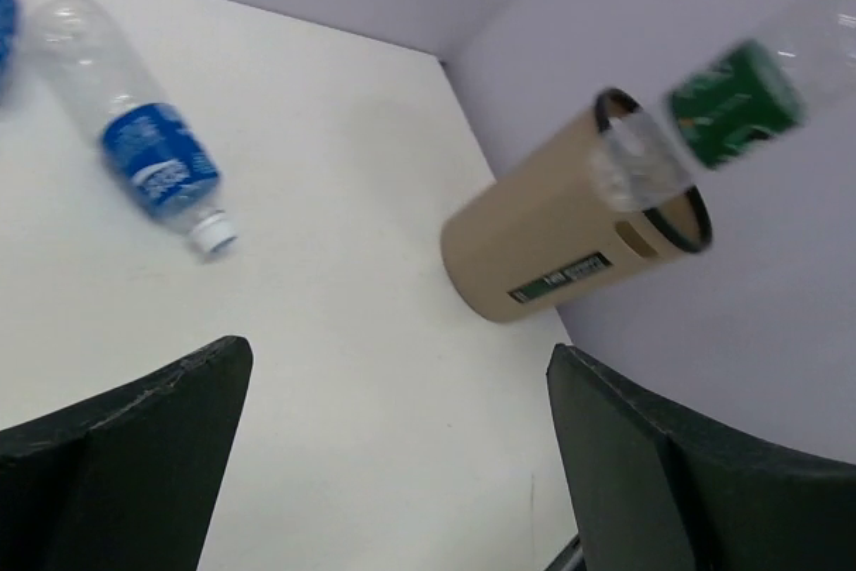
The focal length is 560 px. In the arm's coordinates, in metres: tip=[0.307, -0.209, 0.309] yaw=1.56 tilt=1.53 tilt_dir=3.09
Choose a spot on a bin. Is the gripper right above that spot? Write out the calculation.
Bin: at (560, 237)
Spot straight below the gripper: (90, 534)
Offset right in the picture ≈ 0.304 m
Offset up in the picture ≈ 0.302 m
Picture right, in the arm's axes = (cos(yaw), sin(yaw)) = (cos(1.56), sin(1.56)) = (0.011, 1.000)
Picture up, in the arm's axes = (-sin(yaw), cos(yaw)) = (-1.000, 0.011)
Move = offset right × picture right + offset up × picture up = 0.304 × (0.011, 1.000) + 0.302 × (-1.000, 0.011) = (-0.299, 0.307) m
Target = tip + move = (0.307, -0.209) + (-0.299, 0.307) = (0.008, 0.098) m
Length of the move = √((-0.299)² + 0.307²) = 0.429 m
Lined up (within 0.02 m)? 0.429 ≥ 0.02, so no
